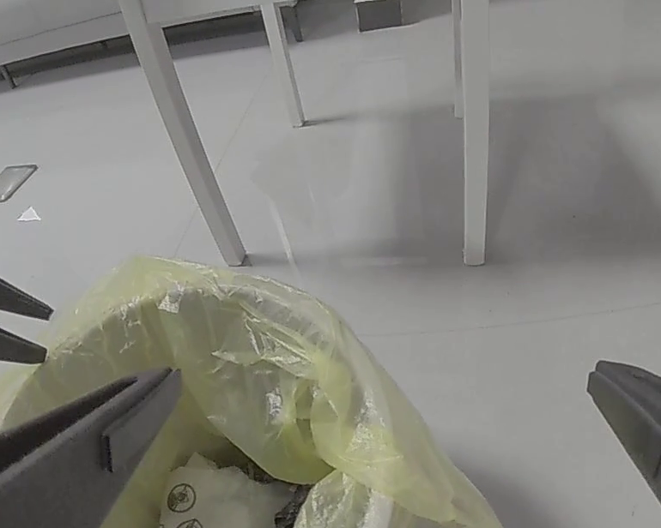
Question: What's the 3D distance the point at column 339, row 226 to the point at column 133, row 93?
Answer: 90.4 centimeters.

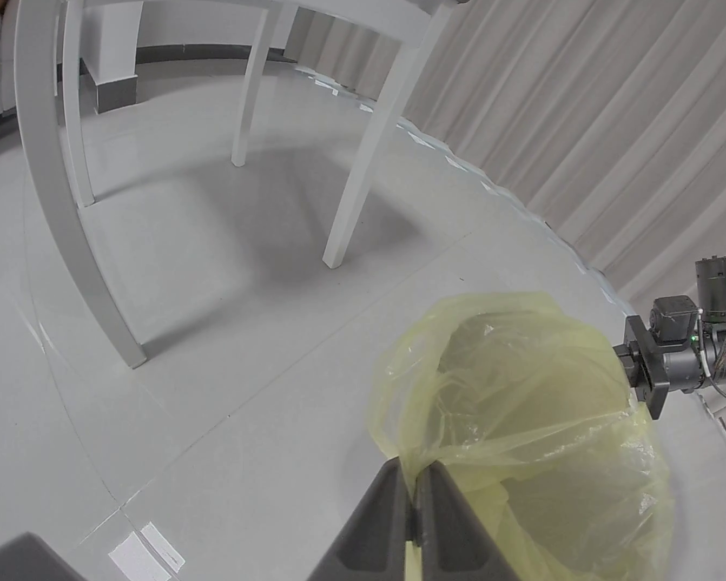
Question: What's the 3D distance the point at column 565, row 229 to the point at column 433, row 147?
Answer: 74.2 centimeters.

